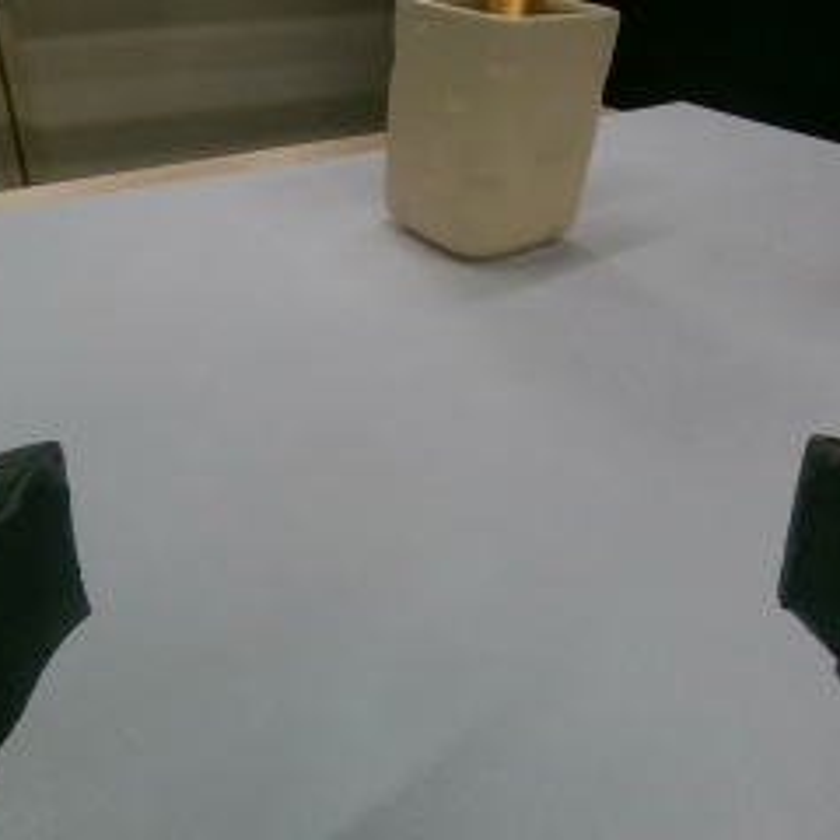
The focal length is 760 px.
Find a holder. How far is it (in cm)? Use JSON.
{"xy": [502, 113], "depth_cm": 32.5}
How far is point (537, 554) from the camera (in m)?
0.213
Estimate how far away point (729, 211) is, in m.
0.452
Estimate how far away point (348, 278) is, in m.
0.353
